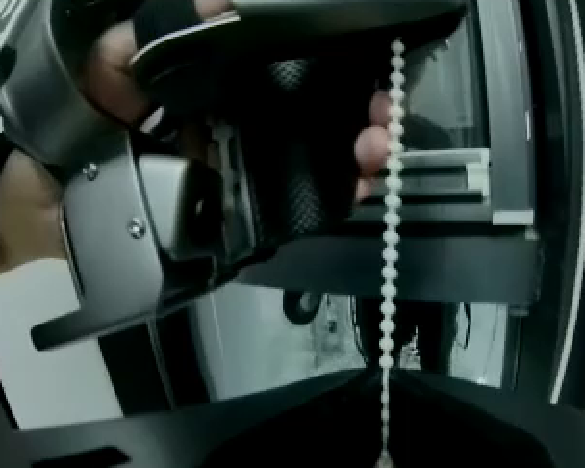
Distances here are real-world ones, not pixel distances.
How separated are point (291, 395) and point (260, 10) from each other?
4.44 inches

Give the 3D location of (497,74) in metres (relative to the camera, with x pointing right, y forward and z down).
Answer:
(0.158, 0.174, -0.131)

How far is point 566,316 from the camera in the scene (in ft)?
0.466

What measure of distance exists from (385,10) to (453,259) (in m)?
0.208

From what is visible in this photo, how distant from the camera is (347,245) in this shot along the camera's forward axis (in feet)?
0.901

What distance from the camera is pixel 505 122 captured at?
0.176m

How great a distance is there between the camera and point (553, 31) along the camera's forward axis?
0.118m

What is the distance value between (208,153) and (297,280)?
19.7 cm

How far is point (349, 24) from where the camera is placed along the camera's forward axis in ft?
0.299

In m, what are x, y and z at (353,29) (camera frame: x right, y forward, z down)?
(0.019, 0.093, -0.077)

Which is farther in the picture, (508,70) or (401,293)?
(401,293)

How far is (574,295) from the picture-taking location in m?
0.136

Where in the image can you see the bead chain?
[395, 166]

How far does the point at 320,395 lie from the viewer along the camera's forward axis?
6.4 cm

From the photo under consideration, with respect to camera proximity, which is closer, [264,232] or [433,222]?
[264,232]

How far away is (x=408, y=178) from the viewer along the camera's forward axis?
9.33 inches

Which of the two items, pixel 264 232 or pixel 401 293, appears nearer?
pixel 264 232

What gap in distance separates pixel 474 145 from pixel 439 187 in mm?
49
